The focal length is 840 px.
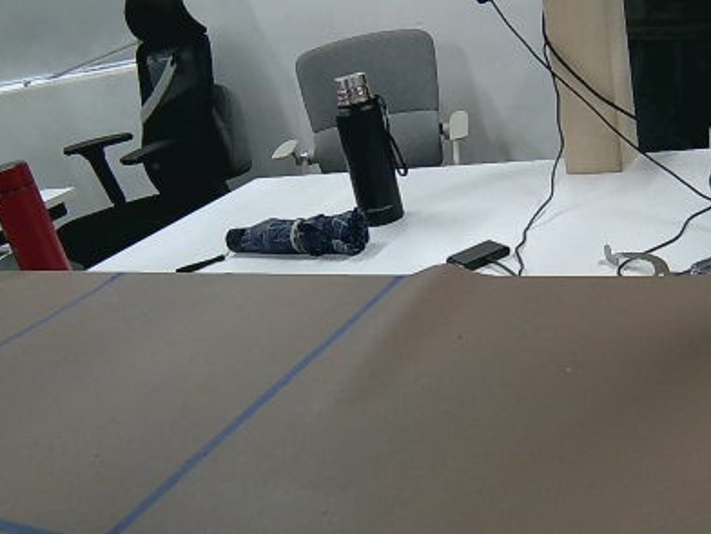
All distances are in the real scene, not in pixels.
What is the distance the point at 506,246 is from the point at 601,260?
0.143 meters

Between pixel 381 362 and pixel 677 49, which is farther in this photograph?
pixel 677 49

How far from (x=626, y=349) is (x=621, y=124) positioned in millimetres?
760

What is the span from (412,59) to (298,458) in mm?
2245

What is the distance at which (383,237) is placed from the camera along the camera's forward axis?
1272 millimetres

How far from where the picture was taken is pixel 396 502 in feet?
1.625

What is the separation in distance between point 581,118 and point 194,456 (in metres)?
0.889

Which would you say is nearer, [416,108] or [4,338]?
[4,338]

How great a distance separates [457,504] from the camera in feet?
1.569

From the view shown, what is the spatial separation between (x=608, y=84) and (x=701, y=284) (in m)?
0.662

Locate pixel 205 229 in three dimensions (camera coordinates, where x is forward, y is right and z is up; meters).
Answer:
(1.530, -0.263, 0.064)

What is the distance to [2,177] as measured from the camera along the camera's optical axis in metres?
1.208

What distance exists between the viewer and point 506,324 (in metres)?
0.675

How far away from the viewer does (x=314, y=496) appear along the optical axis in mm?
524

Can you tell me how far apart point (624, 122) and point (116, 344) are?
829 millimetres

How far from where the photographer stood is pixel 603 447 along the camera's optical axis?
0.490 m

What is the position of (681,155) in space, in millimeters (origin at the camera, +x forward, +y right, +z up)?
(1277, 506, 175)

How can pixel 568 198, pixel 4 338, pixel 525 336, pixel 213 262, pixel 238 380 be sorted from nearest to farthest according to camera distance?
pixel 525 336
pixel 238 380
pixel 4 338
pixel 568 198
pixel 213 262

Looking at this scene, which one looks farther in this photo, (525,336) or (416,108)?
(416,108)

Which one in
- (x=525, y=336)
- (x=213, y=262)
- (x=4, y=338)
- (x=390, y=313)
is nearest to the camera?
(x=525, y=336)

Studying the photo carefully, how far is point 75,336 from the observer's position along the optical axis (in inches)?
35.43

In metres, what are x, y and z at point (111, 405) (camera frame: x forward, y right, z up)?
(0.724, -0.205, -0.118)

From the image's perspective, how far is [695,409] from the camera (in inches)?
19.73
